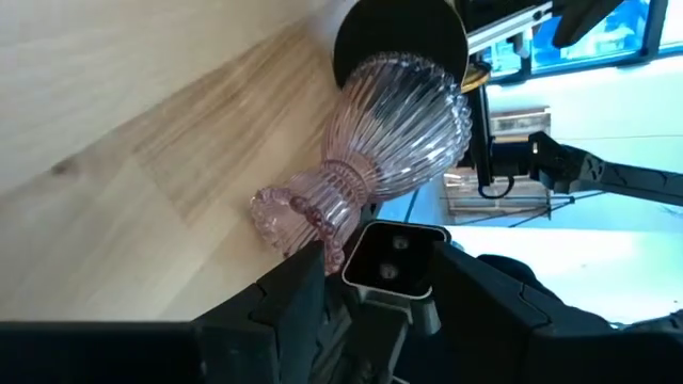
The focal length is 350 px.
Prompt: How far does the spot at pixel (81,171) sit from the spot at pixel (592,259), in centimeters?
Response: approx 340.3cm

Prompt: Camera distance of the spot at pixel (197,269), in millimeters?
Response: Its depth is about 89mm.

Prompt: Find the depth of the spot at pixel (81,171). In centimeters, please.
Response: Somewhere near 6.5cm.

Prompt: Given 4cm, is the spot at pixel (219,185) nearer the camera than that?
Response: no

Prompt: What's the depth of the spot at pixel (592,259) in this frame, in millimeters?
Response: It's 2741mm away.

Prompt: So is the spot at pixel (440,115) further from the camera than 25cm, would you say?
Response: no

